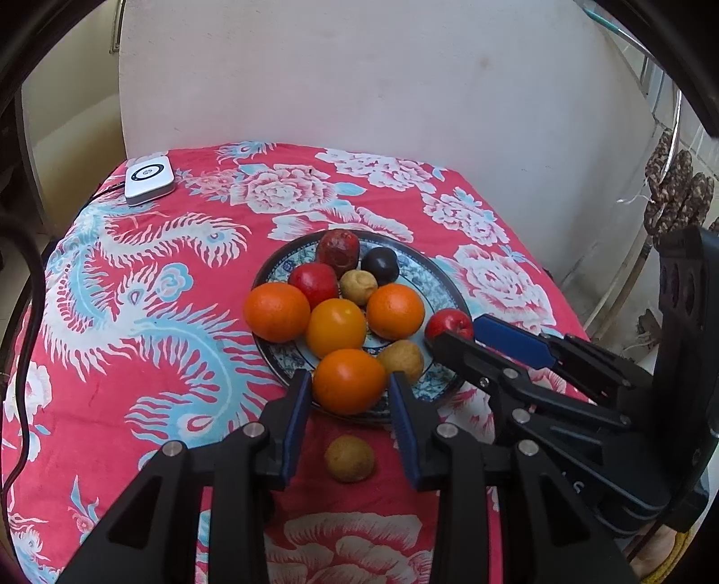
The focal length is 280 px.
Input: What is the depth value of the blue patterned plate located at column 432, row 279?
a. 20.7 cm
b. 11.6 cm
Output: a
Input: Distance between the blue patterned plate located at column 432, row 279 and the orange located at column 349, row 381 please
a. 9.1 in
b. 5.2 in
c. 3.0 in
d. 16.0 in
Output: b
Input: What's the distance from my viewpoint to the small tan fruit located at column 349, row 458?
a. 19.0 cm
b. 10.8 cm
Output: b
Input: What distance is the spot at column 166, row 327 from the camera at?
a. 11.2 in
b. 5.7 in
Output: b
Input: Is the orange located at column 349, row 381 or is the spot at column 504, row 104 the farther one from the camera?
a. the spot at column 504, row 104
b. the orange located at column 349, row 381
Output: a
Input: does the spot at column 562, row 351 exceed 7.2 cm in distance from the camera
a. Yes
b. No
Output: a
